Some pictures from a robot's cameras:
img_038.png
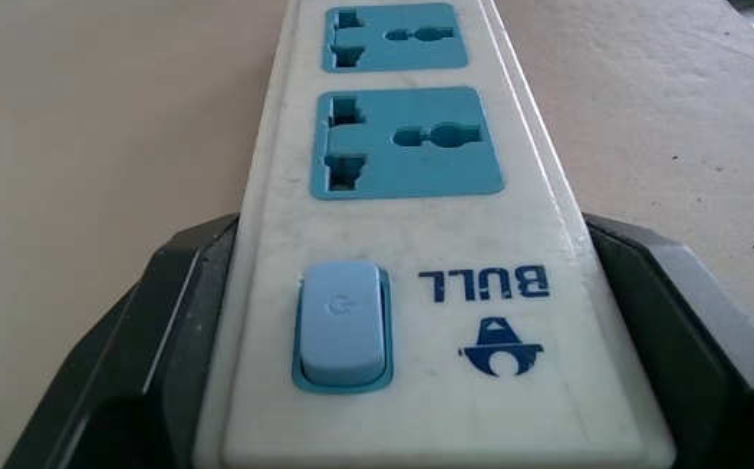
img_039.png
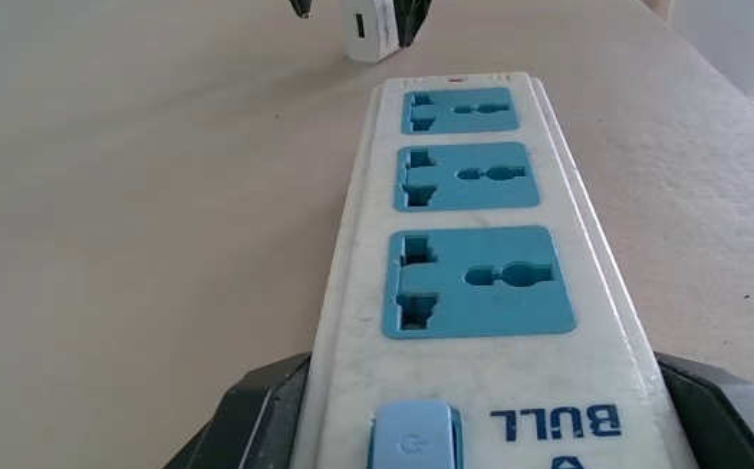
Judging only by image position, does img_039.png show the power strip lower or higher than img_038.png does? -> lower
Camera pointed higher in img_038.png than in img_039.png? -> no
